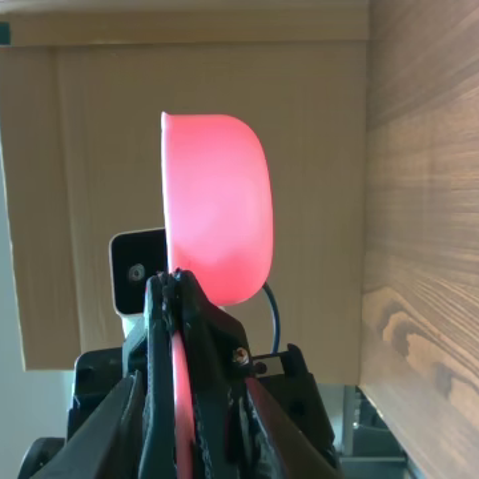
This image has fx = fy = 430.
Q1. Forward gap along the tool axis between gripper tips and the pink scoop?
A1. Around 63 mm

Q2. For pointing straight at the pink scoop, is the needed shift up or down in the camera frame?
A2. Up

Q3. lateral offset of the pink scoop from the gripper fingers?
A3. 8 mm right

